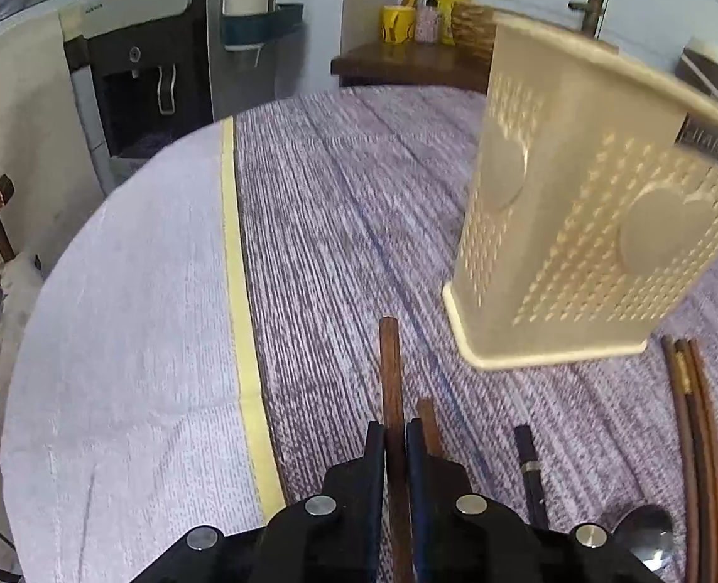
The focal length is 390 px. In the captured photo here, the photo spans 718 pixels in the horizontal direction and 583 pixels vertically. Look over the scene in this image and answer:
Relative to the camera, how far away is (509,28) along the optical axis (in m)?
0.105

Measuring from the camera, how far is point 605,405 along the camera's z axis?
169 millimetres

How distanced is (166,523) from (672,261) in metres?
0.255

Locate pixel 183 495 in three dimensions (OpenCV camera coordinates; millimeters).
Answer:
(-78, 84, 136)

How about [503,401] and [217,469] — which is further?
[503,401]

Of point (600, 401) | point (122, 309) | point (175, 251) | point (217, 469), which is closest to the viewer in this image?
point (217, 469)

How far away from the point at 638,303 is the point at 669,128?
10.4 centimetres

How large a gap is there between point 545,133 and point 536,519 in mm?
149

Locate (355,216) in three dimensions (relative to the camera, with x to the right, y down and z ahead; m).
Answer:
(-0.003, -0.053, 0.271)

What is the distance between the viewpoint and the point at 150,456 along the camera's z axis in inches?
5.77

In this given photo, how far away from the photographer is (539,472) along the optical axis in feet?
0.463

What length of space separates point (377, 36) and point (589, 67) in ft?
3.244

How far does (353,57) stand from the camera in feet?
2.281

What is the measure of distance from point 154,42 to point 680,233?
77.2cm

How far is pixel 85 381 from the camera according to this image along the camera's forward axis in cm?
17.1

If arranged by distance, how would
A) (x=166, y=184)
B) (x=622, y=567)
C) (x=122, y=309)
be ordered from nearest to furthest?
(x=622, y=567) < (x=122, y=309) < (x=166, y=184)

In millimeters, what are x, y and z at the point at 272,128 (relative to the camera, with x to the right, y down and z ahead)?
(-96, -177, 385)

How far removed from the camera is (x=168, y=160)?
0.333 metres

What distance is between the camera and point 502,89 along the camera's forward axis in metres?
0.123

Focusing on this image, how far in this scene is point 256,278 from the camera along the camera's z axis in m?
0.226

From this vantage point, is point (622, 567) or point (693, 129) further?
point (693, 129)

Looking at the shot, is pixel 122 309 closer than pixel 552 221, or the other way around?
pixel 552 221

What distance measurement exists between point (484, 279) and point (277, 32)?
67.1 centimetres
